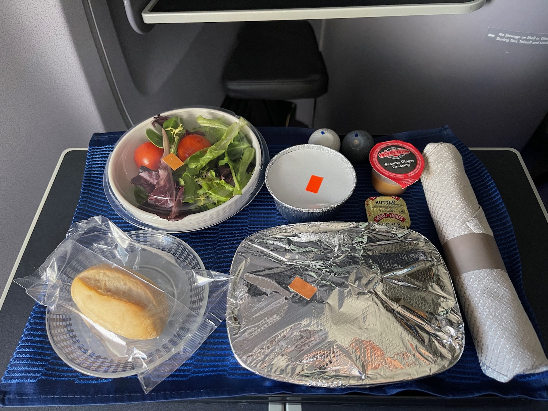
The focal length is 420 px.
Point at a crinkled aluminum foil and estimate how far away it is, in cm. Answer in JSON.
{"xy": [348, 304], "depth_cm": 31.8}
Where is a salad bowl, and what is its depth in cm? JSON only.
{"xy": [129, 170], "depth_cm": 39.8}
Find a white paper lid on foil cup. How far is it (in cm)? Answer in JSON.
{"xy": [311, 177], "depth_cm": 37.9}
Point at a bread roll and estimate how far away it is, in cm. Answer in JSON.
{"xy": [121, 301], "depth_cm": 30.4}
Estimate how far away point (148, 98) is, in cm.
55.7
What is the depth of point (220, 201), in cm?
37.8
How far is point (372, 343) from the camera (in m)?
0.302
